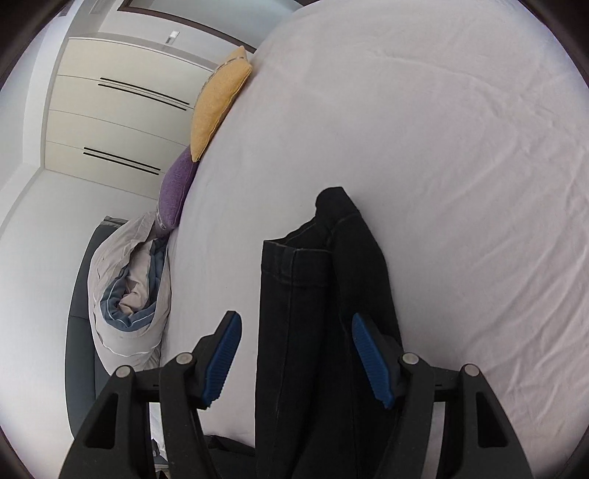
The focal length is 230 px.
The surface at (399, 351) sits 0.076 m from the camera.
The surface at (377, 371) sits 0.072 m from the camera.
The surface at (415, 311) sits 0.096 m from the camera.
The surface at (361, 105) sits 0.148 m from the camera.
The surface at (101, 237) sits 1.355 m from the camera.
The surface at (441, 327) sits 0.083 m from the camera.
